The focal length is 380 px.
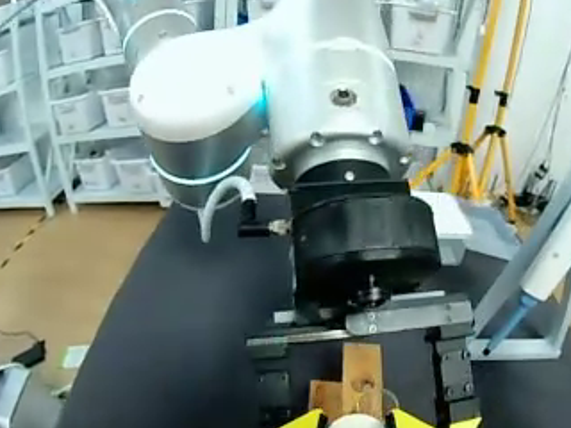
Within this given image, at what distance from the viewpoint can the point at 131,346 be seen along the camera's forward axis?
445 millimetres

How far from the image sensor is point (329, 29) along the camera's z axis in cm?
24.6

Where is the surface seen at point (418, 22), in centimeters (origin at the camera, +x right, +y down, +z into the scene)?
(53.1, -87.3, 144.3)

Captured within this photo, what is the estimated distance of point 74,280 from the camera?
68.50 inches

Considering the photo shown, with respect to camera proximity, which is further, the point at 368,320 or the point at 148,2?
the point at 148,2

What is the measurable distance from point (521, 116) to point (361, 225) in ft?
8.339

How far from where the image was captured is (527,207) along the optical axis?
2.243 m

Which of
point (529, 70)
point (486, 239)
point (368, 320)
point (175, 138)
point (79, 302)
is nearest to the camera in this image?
point (368, 320)

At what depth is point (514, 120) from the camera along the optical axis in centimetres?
210.7

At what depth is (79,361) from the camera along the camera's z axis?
1.309 m

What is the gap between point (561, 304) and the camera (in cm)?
35.2

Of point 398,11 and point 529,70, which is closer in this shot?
point 398,11

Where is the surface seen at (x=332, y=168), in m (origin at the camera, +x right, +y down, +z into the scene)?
(0.027, -0.027, 0.220)

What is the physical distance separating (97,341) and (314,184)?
0.410 meters

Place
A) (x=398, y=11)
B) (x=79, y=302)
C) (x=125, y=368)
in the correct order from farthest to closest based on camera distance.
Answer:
(x=79, y=302) > (x=398, y=11) > (x=125, y=368)

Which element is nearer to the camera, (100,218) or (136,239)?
(136,239)

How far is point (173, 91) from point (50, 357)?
1.578 m

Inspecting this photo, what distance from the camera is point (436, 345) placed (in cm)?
19.6

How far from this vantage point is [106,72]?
2.279m

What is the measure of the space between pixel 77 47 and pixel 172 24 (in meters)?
1.921

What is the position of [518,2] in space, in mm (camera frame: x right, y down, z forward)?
(1279, -1359, 1693)

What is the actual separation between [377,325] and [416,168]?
6.892 feet

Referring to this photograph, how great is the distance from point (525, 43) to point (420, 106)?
0.827 meters
